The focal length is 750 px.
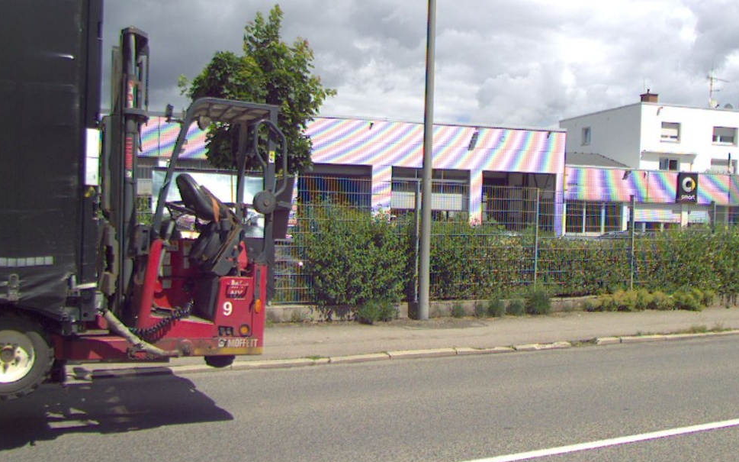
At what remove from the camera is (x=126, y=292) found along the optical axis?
5.71 m

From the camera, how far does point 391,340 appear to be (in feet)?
32.1

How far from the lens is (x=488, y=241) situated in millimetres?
13009

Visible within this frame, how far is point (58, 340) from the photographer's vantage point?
533 cm

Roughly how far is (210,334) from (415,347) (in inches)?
169

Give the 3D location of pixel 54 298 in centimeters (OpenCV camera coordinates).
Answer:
(-207, 43, 498)

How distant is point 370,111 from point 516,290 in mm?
25225

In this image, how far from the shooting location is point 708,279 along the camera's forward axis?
52.1ft

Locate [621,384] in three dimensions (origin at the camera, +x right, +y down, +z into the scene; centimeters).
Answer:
(256, 150, 757)

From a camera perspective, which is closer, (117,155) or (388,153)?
(117,155)

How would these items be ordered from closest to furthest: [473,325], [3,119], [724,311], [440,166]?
[3,119] < [473,325] < [724,311] < [440,166]

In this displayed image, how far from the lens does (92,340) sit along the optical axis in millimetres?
5347

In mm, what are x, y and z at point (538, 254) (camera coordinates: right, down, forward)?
(3101, 412, 13667)

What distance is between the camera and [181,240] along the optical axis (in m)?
6.22

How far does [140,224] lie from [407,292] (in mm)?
7249

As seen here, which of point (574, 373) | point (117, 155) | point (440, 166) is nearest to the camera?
point (117, 155)

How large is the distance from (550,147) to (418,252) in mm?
29630

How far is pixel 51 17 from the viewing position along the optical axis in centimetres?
539

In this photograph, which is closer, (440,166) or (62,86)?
(62,86)

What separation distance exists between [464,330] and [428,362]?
225cm

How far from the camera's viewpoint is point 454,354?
921 centimetres

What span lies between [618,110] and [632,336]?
50.1 meters

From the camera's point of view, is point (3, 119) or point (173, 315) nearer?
point (3, 119)
